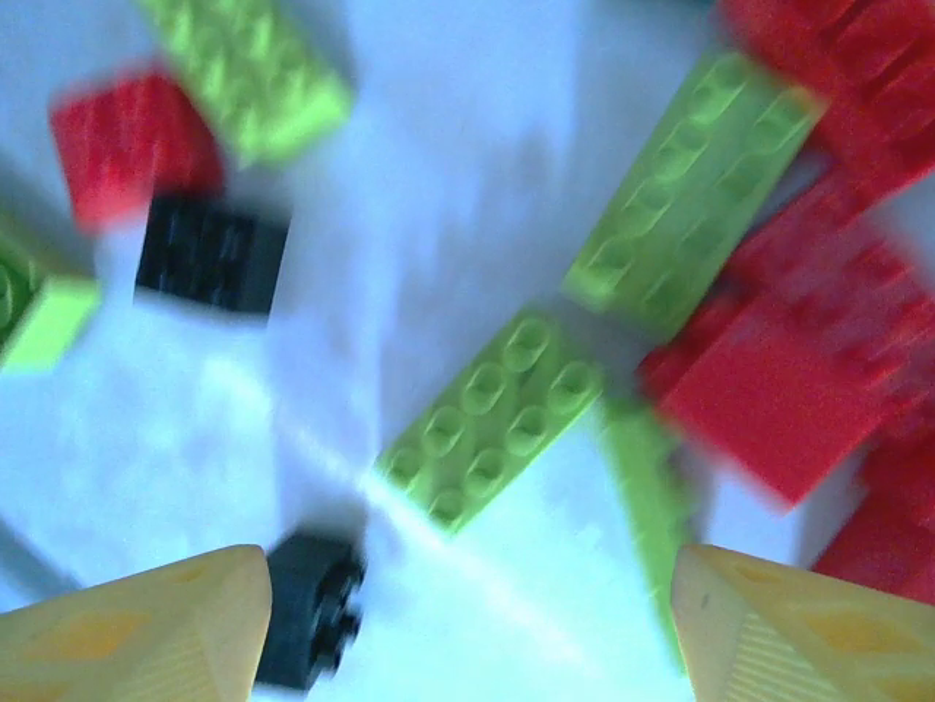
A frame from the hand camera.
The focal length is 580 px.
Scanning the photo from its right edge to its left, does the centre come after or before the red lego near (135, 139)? before
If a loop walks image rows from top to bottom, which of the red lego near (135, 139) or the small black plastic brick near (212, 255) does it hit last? the small black plastic brick
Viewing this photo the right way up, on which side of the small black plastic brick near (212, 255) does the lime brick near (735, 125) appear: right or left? right
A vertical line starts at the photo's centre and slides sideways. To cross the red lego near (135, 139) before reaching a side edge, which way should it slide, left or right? left
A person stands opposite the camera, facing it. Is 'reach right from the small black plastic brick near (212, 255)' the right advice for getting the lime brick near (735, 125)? no
